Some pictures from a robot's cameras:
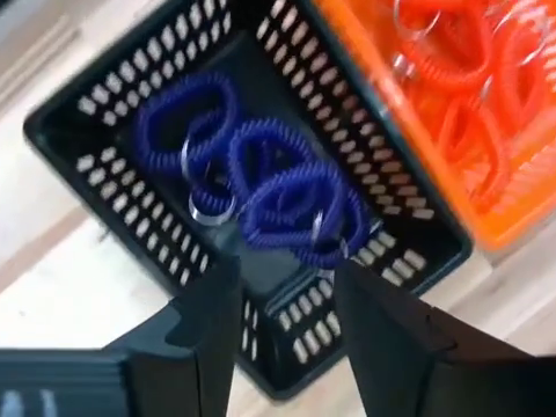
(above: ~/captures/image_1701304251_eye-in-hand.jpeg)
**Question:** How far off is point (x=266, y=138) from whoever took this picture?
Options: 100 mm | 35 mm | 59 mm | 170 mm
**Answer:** 170 mm

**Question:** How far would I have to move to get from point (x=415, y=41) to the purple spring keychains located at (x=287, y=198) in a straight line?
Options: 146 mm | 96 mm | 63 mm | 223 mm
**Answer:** 96 mm

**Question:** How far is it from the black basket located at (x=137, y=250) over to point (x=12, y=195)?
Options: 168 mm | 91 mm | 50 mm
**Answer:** 91 mm

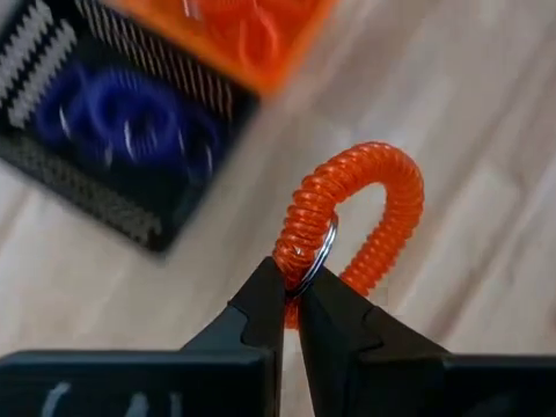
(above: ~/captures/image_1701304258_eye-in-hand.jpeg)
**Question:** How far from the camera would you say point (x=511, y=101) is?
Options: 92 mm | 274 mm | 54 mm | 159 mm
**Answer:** 274 mm

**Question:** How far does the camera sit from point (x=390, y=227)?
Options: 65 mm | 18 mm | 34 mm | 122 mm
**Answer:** 122 mm

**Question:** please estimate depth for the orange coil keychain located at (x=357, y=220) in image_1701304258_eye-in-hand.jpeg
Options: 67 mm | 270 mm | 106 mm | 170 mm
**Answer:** 270 mm

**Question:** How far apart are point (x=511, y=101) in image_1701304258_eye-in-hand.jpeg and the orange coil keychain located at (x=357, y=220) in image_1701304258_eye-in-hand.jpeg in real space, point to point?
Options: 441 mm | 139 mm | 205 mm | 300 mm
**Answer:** 139 mm

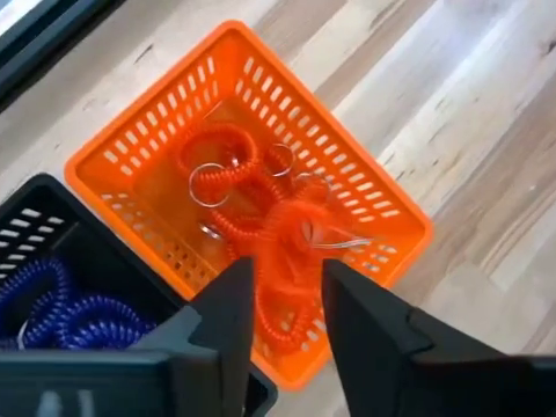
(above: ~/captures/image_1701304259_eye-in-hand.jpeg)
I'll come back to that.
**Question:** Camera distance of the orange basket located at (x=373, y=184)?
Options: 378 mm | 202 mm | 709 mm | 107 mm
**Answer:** 202 mm

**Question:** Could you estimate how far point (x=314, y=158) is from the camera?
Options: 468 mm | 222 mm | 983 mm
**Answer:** 222 mm

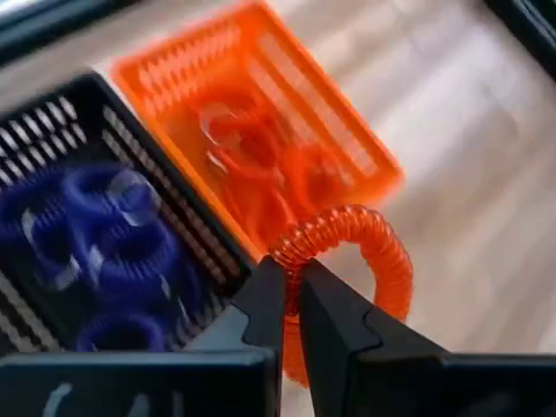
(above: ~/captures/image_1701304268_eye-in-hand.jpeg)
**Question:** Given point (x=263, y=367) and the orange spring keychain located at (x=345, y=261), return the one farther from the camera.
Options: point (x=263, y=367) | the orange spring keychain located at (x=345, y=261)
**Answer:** the orange spring keychain located at (x=345, y=261)

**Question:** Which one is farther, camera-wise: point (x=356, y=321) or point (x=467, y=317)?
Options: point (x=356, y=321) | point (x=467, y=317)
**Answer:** point (x=467, y=317)

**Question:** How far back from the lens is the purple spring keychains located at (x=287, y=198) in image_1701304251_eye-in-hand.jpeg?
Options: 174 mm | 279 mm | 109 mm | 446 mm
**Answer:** 174 mm

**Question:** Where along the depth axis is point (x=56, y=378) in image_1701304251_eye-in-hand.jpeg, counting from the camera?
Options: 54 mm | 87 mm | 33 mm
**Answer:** 33 mm

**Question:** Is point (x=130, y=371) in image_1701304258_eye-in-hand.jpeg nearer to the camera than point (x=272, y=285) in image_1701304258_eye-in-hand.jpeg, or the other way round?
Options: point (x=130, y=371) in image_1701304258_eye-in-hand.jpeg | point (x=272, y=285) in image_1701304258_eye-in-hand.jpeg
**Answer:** point (x=130, y=371) in image_1701304258_eye-in-hand.jpeg

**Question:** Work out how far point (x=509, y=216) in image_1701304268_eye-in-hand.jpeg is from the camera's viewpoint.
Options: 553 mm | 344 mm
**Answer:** 344 mm

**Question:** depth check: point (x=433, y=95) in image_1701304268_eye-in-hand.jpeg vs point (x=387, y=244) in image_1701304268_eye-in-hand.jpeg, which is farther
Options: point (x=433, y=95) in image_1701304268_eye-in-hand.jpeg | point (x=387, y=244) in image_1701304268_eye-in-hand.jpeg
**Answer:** point (x=433, y=95) in image_1701304268_eye-in-hand.jpeg

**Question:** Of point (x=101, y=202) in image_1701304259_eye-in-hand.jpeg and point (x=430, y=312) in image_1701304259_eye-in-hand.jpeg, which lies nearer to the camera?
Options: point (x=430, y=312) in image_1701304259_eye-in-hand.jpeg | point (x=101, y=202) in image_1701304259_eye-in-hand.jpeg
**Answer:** point (x=101, y=202) in image_1701304259_eye-in-hand.jpeg

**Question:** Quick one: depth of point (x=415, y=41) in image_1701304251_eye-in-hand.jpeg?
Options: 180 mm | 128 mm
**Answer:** 180 mm

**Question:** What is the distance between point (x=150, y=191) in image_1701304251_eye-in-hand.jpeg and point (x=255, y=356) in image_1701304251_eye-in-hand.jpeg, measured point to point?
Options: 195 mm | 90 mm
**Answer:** 90 mm

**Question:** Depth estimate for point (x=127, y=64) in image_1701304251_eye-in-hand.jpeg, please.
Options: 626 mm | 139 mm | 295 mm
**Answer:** 139 mm

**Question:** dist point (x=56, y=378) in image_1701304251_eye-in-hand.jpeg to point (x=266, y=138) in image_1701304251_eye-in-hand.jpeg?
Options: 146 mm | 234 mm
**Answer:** 146 mm

